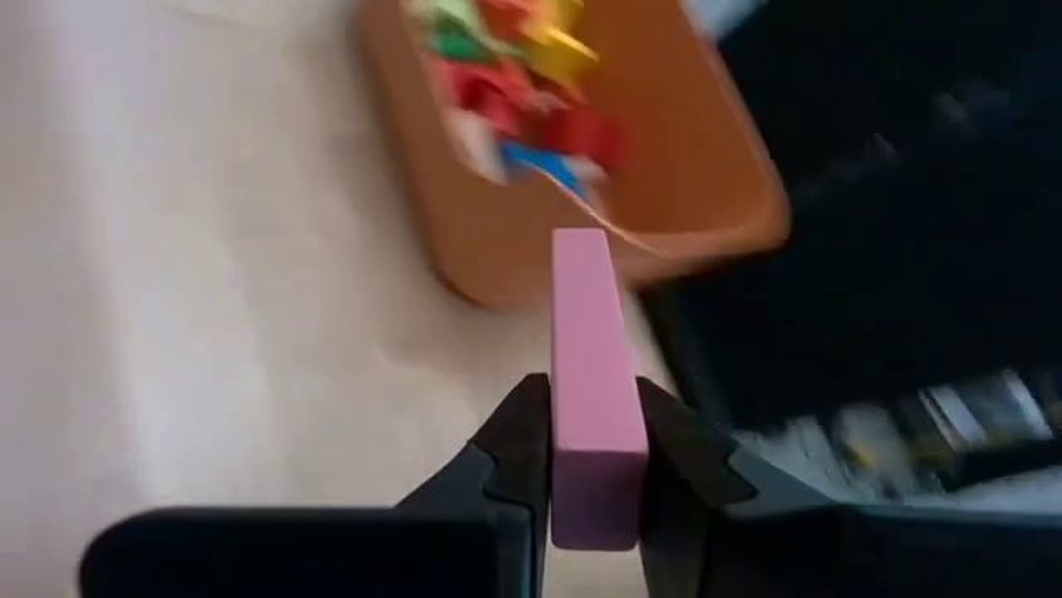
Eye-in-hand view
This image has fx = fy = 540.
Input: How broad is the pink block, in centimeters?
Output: 1.4 cm
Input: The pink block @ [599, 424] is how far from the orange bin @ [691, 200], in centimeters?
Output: 29.5 cm
